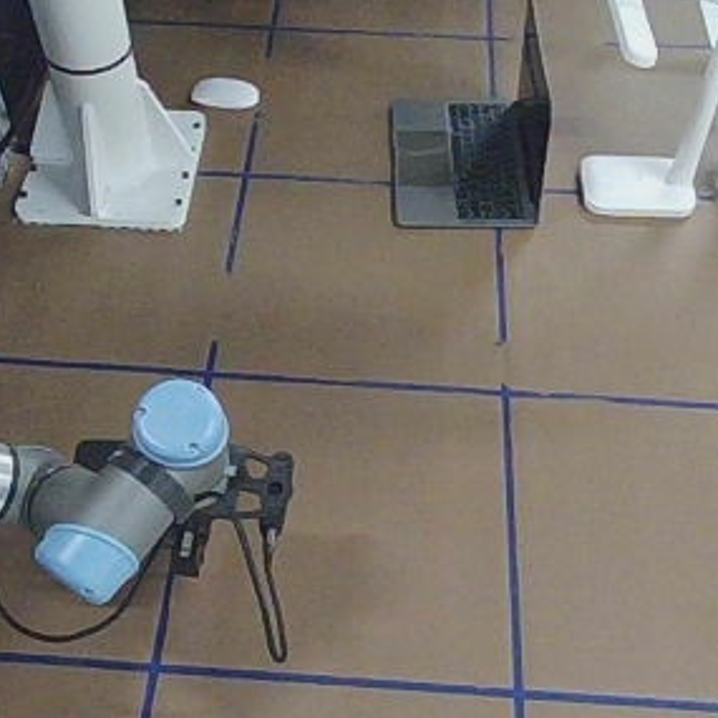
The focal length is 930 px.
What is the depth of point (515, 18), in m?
1.725
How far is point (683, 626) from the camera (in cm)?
105.4
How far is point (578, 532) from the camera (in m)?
1.118
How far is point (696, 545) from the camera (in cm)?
111.3
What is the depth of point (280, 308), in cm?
132.2
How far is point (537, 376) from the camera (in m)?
1.257
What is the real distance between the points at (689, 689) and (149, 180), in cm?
104.1
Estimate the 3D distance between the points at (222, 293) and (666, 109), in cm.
83.4
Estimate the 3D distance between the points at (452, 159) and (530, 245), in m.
0.209
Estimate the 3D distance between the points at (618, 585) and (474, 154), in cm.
75.3
